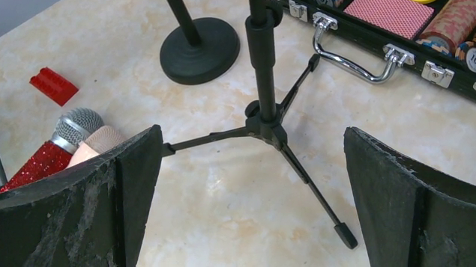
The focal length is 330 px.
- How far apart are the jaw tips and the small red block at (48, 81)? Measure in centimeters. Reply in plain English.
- Approximately 40.8cm.
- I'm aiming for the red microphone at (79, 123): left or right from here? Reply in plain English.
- Confirmed: left.
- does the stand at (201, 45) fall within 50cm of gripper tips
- Yes
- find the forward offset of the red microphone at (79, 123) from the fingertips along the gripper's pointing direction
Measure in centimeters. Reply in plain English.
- Looks like 12.0cm.
